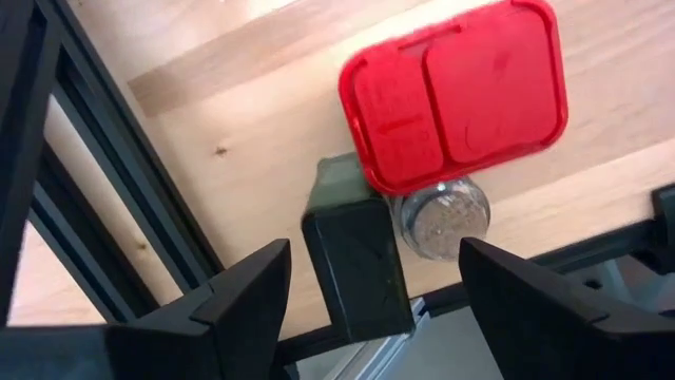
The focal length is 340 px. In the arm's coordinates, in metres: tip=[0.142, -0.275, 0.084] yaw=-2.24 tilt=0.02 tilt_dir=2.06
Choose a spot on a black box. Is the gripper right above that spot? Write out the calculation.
Black box: at (353, 259)
Going straight down, the gripper lands at: (369, 232)
Offset right in the picture ~ -0.006 m
Offset up in the picture ~ -0.011 m
Picture right, in the arm's axes = (cos(yaw), sin(yaw)) = (cos(-2.24), sin(-2.24)) = (-0.620, -0.784)
Picture up, in the arm's axes = (-sin(yaw), cos(yaw)) = (0.784, -0.620)
Move = offset right * picture right + offset up * picture up = -0.006 * (-0.620, -0.784) + (-0.011) * (0.784, -0.620) = (-0.005, 0.012) m
Target = tip + move = (0.142, -0.275) + (-0.005, 0.012) = (0.137, -0.263) m
Length of the move = sqrt((-0.005)**2 + 0.012**2) = 0.013 m
Lined up (within 0.02 m)? 0.013 < 0.02, so yes
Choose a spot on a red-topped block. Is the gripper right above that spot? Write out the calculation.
Red-topped block: at (454, 90)
Going straight down, the gripper lands at: (369, 232)
Offset right in the picture ~ 0.025 m
Offset up in the picture ~ 0.049 m
Picture right, in the arm's axes = (cos(yaw), sin(yaw)) = (cos(-2.24), sin(-2.24)) = (-0.620, -0.784)
Picture up, in the arm's axes = (-sin(yaw), cos(yaw)) = (0.784, -0.620)
Move = offset right * picture right + offset up * picture up = 0.025 * (-0.620, -0.784) + 0.049 * (0.784, -0.620) = (0.023, -0.050) m
Target = tip + move = (0.142, -0.275) + (0.023, -0.050) = (0.165, -0.325) m
Length of the move = sqrt(0.023**2 + (-0.050)**2) = 0.055 m
Lined up (within 0.02 m)? 0.055 >= 0.02, so no
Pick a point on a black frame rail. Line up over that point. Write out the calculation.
Black frame rail: at (141, 182)
Going straight down, the gripper lands at: (369, 232)
Offset right in the picture ~ -0.118 m
Offset up in the picture ~ -0.003 m
Picture right, in the arm's axes = (cos(yaw), sin(yaw)) = (cos(-2.24), sin(-2.24)) = (-0.620, -0.784)
Picture up, in the arm's axes = (-sin(yaw), cos(yaw)) = (0.784, -0.620)
Move = offset right * picture right + offset up * picture up = -0.118 * (-0.620, -0.784) + (-0.003) * (0.784, -0.620) = (0.071, 0.094) m
Target = tip + move = (0.142, -0.275) + (0.071, 0.094) = (0.213, -0.181) m
Length of the move = sqrt(0.071**2 + 0.094**2) = 0.118 m
Lined up to begin with (within 0.02 m)? 0.118 >= 0.02, so no
